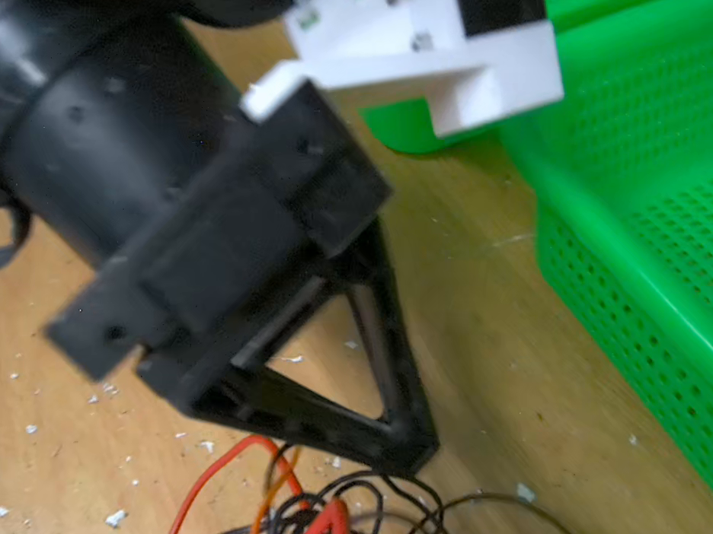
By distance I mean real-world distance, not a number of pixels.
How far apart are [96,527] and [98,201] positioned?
176 mm

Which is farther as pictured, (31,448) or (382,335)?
(31,448)

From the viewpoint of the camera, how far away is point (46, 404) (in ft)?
0.83

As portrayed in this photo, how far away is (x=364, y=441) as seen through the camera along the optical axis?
147 millimetres

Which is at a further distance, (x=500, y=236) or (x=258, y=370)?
(x=500, y=236)

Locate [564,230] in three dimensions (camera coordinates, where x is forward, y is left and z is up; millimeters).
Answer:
(233, -92, 15)

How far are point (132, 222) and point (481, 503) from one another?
18.6 cm

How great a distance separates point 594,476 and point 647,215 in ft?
0.50

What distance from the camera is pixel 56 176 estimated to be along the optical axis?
4.15 inches

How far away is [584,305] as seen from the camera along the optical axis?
0.25 m

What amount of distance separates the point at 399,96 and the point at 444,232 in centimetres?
17.8

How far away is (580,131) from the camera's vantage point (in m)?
0.28

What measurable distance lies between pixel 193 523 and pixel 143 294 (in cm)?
17.0

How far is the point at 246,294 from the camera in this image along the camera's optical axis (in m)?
0.09

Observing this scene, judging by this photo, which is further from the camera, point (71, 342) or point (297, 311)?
point (297, 311)

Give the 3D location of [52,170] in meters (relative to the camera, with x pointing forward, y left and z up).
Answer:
(0.105, 0.064, 0.019)

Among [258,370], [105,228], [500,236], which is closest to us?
[105,228]

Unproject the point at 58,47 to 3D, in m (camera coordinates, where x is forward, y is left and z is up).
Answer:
(0.101, 0.060, 0.041)

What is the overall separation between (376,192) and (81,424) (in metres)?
0.22

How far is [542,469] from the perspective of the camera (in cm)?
23.1

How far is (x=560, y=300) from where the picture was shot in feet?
0.92

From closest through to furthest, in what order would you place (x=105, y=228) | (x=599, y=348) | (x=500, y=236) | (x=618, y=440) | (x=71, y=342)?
(x=71, y=342)
(x=105, y=228)
(x=618, y=440)
(x=599, y=348)
(x=500, y=236)

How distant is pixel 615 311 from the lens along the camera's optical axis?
0.724ft
